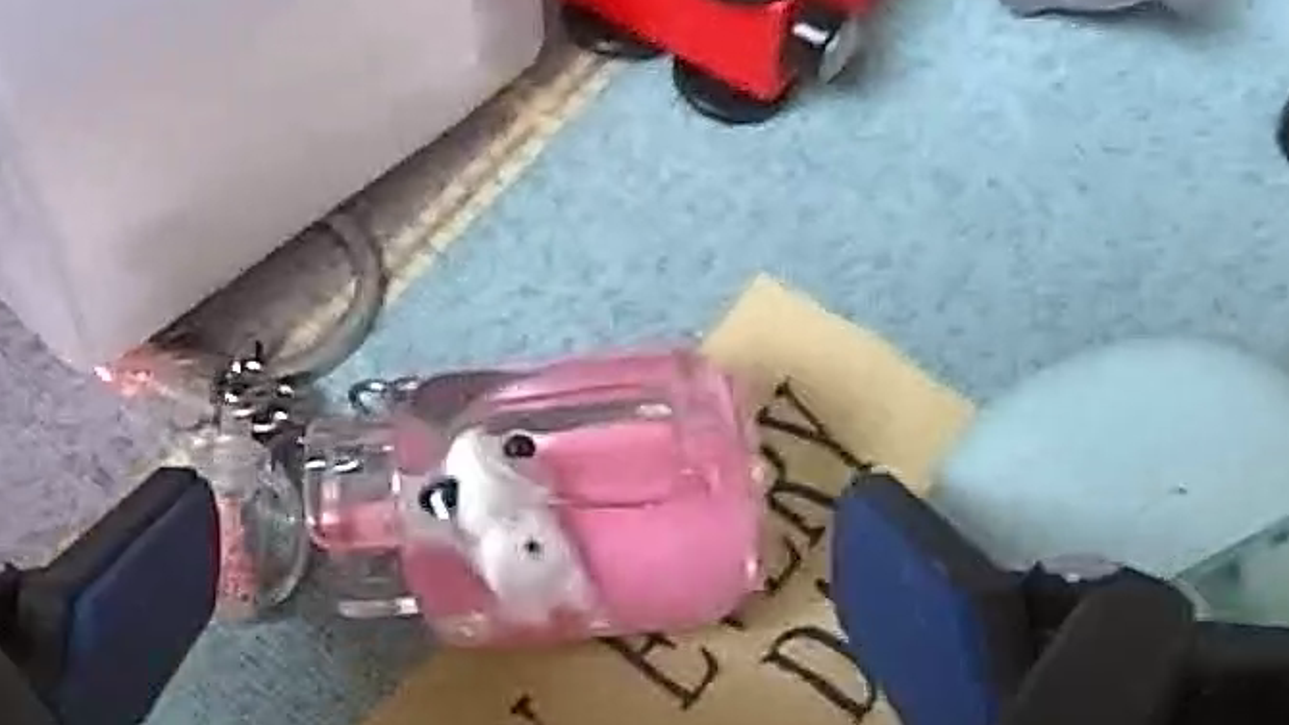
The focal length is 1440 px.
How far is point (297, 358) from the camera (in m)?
0.20
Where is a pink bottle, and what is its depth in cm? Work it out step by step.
Position in the image: (553, 502)
Endpoints: (312, 525), (759, 480)
Size in pixels = sqrt((759 - 312)^2 + (525 - 480)^2) = 449 px
Actual size: about 4.9 cm
Depth = focal length * actual size / size in pixels = 1440 * 4.9 / 449 = 15.7 cm
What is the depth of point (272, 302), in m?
0.20
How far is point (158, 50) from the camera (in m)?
0.15
